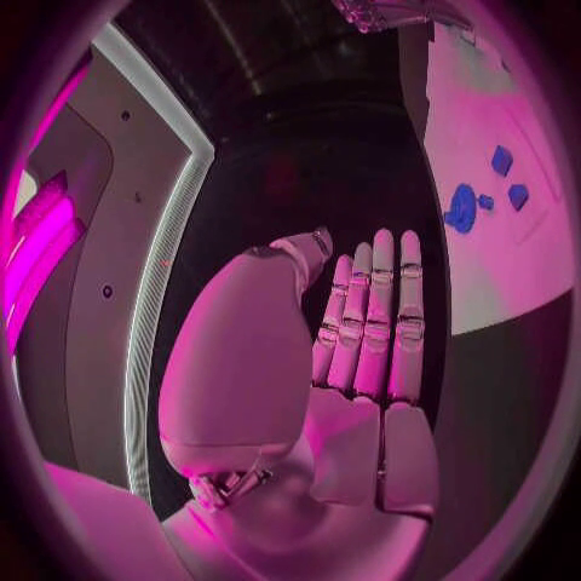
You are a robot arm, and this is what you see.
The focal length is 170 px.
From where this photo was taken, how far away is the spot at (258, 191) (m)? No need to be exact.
around 1.04 meters
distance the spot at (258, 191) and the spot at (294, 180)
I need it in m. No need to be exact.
around 0.27 meters
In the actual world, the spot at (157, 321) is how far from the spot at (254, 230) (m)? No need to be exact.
around 1.14 meters
